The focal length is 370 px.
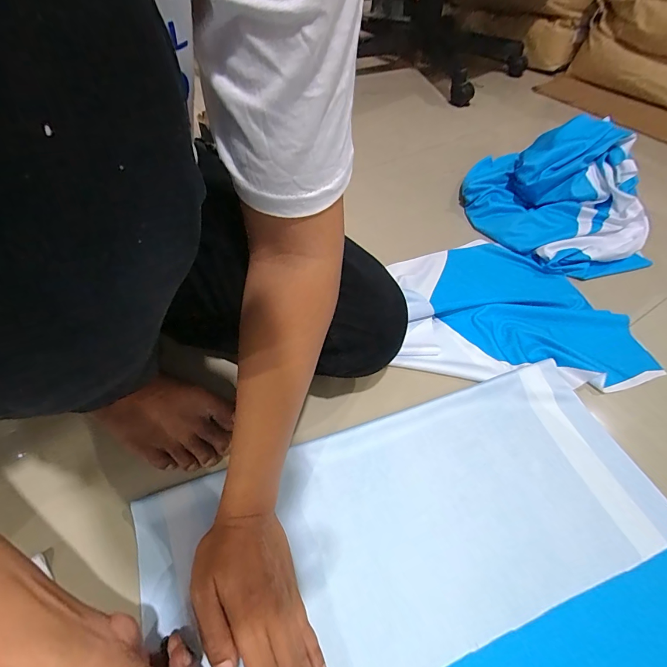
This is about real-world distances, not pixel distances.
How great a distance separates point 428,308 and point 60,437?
51.7 centimetres

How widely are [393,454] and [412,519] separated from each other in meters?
0.073

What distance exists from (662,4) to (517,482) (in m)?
1.212

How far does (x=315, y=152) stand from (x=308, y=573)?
375 millimetres

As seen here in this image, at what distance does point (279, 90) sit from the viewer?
0.219m

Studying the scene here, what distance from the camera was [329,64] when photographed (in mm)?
221

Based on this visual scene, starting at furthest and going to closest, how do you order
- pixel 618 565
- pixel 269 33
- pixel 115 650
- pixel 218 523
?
1. pixel 618 565
2. pixel 218 523
3. pixel 115 650
4. pixel 269 33

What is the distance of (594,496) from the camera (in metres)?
0.420

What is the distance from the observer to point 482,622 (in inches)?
13.32

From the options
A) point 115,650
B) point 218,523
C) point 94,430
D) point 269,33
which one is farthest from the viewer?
point 94,430

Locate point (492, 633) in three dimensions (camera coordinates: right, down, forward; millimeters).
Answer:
(147, 279, 333)

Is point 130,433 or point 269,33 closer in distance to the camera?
point 269,33

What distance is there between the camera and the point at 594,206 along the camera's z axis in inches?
27.24

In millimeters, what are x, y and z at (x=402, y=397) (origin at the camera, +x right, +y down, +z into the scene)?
(95, 91, 509)

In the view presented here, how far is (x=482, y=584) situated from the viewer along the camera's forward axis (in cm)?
36.3

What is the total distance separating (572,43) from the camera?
110.9cm

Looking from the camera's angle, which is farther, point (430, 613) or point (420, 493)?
point (420, 493)

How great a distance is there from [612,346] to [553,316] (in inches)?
3.41

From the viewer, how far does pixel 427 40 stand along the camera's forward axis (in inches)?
46.50

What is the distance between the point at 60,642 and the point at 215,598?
4.08 inches

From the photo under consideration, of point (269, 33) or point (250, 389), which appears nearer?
point (269, 33)

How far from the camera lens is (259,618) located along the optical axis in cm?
28.2

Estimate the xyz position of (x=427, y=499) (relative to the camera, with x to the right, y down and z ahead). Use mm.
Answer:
(106, 190, 413)
